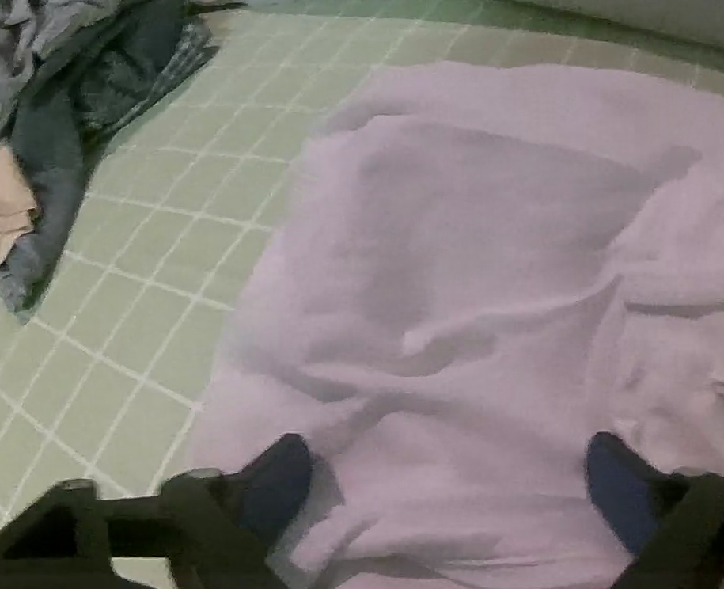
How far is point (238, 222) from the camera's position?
11.62 inches

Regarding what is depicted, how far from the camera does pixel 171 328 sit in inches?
10.42

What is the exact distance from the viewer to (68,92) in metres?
0.390

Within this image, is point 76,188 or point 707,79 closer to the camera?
point 707,79

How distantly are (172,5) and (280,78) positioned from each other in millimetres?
172

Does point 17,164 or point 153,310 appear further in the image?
point 17,164

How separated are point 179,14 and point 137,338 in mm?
329

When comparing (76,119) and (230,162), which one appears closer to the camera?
(230,162)

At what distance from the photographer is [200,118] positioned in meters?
0.383

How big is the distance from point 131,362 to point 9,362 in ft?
0.341

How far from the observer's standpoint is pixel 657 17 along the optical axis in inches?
11.26

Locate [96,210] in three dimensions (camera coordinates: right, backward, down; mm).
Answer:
(-177, -362, -55)

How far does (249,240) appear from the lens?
28.4 cm

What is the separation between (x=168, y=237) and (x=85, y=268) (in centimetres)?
6.3

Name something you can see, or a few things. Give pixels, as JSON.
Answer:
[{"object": "garment", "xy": [529, 238]}]

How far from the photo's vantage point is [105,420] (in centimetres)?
24.2

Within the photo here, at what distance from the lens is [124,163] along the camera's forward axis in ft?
1.267

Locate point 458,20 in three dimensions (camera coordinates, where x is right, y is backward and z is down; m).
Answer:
(0.059, -0.359, -0.182)
